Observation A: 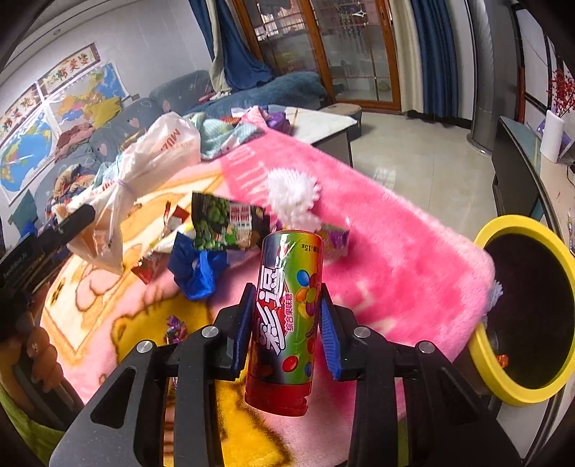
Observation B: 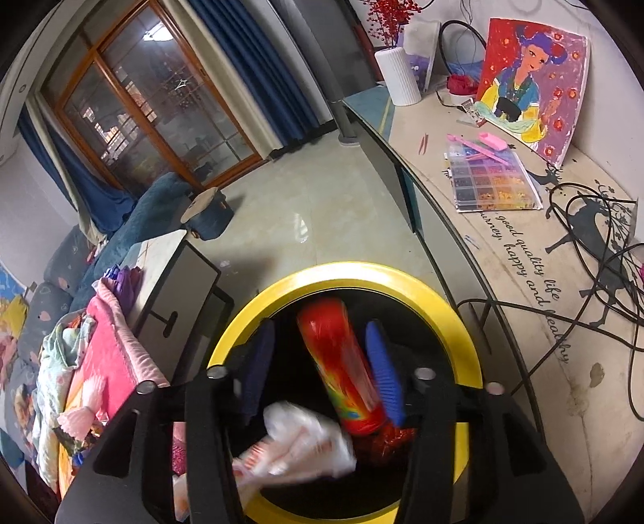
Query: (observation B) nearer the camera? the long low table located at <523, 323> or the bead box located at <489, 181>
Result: long low table
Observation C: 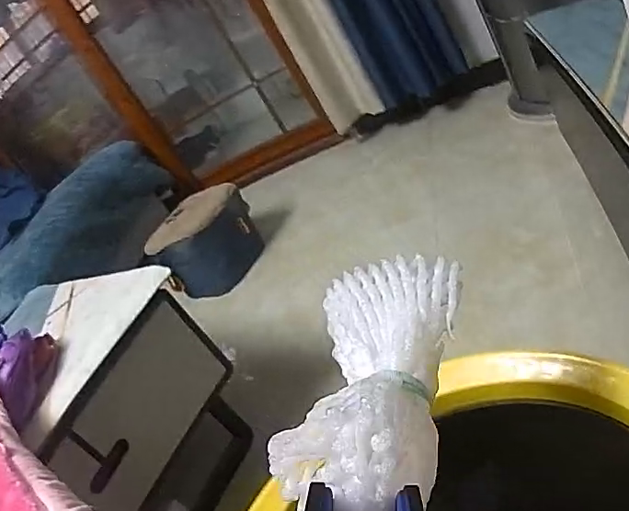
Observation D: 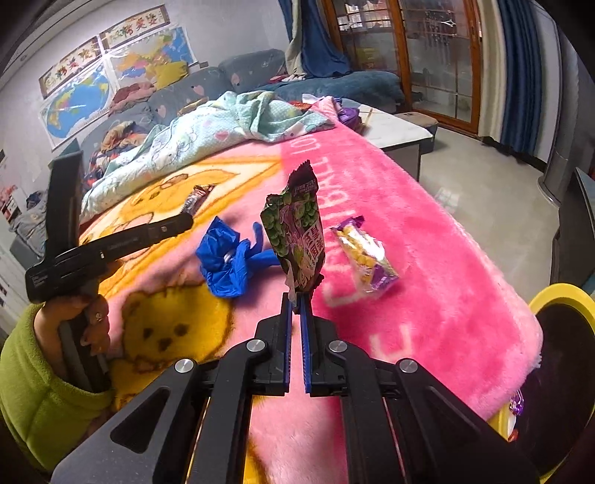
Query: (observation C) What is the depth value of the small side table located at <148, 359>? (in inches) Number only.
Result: 36.6
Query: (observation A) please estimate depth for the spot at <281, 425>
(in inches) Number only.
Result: 4.3
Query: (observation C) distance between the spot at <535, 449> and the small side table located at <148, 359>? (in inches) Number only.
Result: 30.0
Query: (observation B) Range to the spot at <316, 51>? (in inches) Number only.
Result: 41.3
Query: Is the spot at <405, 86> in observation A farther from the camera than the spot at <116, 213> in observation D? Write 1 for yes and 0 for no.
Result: 1
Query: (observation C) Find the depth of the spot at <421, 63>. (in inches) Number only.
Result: 73.1
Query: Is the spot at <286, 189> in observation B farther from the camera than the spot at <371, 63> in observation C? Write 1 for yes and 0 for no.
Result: 0
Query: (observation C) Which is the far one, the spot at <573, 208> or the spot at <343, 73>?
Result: spot at <343, 73>
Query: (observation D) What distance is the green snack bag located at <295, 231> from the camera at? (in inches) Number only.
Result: 4.1
